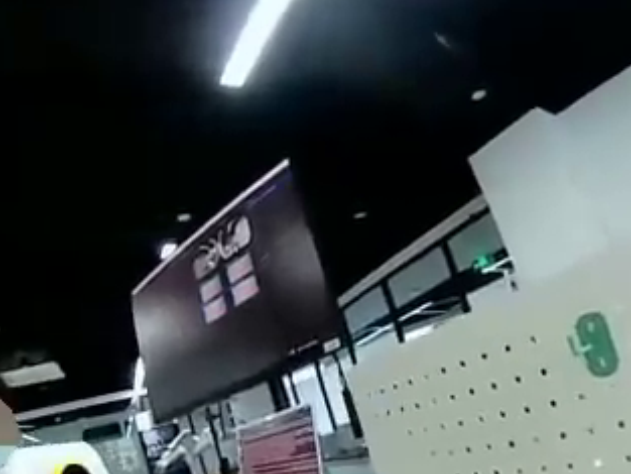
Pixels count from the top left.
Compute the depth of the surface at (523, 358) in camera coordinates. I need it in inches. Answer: 11 in
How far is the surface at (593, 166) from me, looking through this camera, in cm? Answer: 239 cm
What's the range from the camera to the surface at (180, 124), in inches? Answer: 95 in
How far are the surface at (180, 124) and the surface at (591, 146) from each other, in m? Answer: 2.59 m
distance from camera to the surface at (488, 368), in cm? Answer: 32 cm
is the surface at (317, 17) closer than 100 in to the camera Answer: yes
